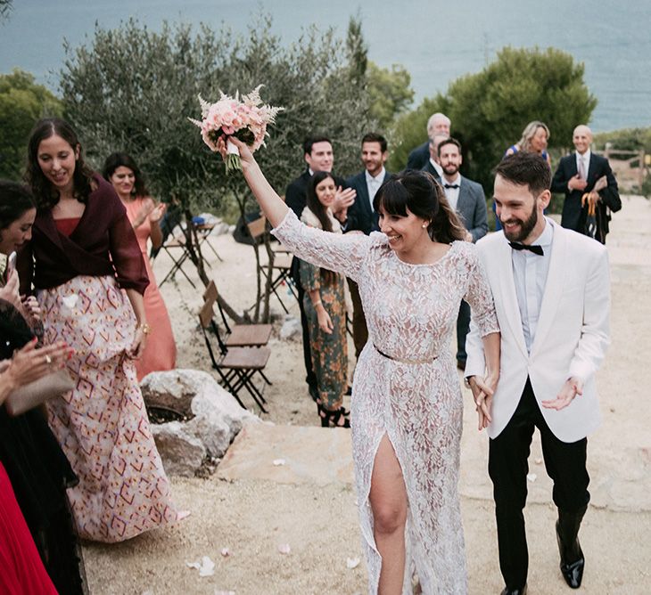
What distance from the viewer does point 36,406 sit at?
254 centimetres

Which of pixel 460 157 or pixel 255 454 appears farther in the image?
pixel 460 157

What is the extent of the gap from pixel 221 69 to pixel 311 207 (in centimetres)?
320

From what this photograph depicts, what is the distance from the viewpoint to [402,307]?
277 cm

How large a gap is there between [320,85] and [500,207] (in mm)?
5719

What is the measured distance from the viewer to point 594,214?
8156 millimetres

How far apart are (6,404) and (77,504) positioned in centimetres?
148

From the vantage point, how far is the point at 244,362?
6035 millimetres

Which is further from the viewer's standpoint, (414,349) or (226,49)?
(226,49)

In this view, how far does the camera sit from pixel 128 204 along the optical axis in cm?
581

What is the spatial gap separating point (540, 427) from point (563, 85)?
16.0 meters

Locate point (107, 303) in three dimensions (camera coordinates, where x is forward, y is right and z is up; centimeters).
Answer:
(353, -112, -3)

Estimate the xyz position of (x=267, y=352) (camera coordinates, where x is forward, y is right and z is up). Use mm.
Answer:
(6262, -532, -499)

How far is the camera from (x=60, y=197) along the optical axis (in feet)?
11.1

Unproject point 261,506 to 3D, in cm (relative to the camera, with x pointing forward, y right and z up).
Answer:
(411, -38, -125)

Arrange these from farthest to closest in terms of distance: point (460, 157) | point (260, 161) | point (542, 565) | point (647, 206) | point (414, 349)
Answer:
point (647, 206), point (260, 161), point (460, 157), point (542, 565), point (414, 349)

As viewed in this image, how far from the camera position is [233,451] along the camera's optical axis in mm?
4695

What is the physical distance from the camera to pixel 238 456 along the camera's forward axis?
183 inches

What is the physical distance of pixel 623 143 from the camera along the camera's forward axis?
27.6 meters

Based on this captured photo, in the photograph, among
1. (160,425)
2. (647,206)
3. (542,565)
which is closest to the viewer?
(542,565)

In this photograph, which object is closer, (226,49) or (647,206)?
(226,49)

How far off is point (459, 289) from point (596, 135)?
34.2 metres

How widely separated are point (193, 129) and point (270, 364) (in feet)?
8.81
